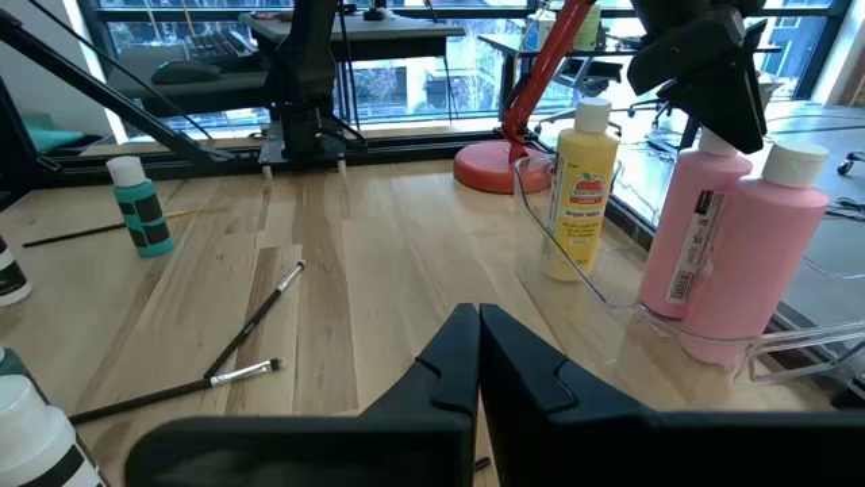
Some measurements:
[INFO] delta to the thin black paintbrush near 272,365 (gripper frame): left: 5 inches, down: 6 inches, forward: 7 inches
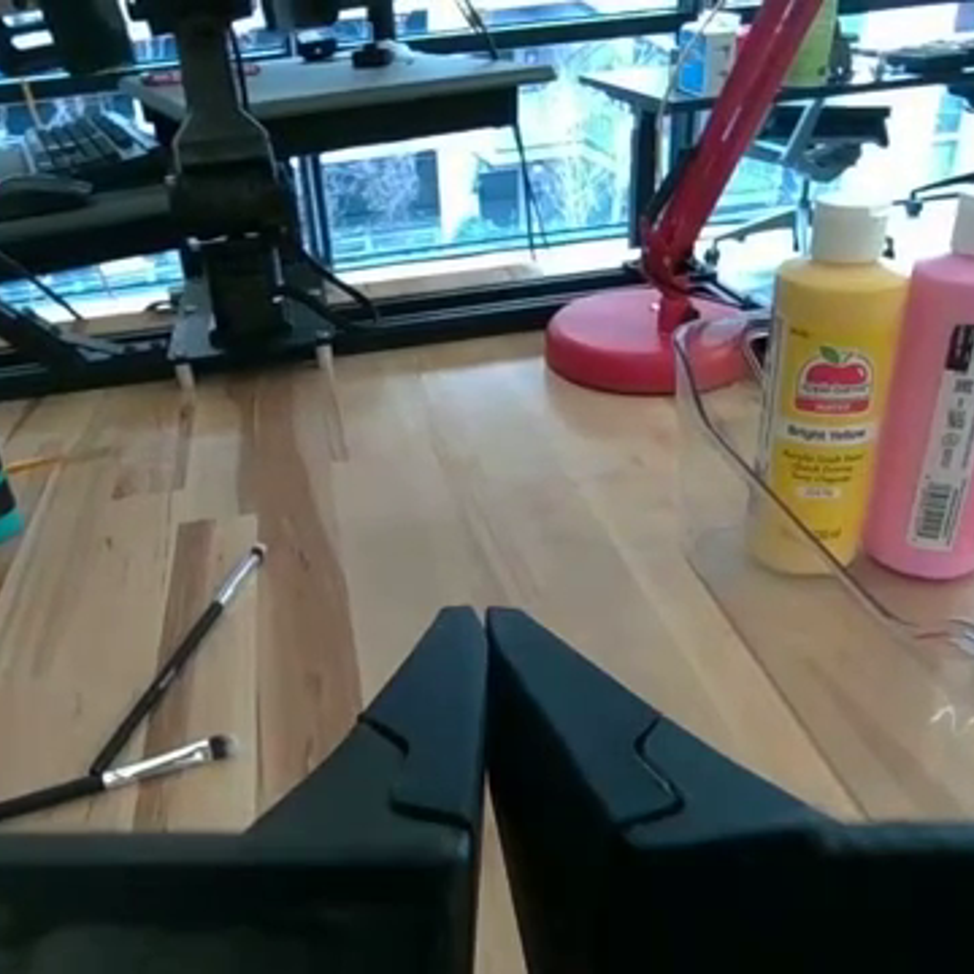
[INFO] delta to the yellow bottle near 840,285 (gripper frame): right: 6 inches, up: 0 inches, forward: 10 inches
